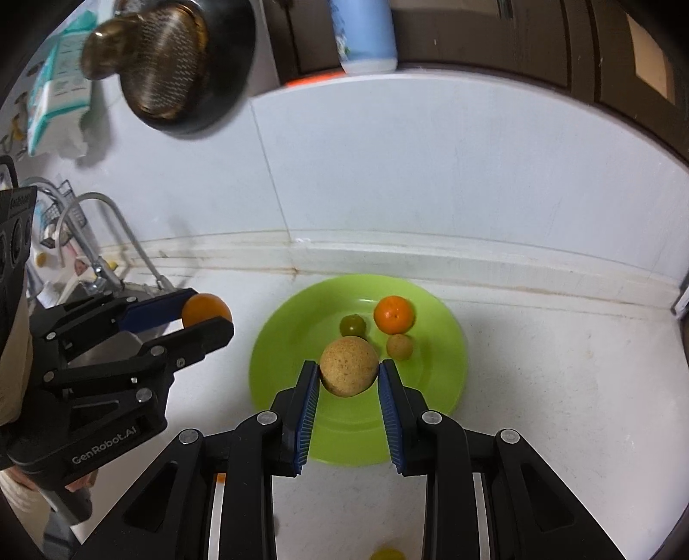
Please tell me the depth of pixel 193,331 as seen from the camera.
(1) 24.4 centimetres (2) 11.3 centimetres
2

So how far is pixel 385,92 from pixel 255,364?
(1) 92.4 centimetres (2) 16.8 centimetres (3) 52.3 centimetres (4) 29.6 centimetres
4

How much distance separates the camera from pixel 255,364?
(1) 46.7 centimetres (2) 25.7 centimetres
2

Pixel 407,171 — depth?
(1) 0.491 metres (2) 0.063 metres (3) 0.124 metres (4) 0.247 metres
4

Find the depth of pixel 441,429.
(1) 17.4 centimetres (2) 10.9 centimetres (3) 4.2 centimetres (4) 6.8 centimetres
4

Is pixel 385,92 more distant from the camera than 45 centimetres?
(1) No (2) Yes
1

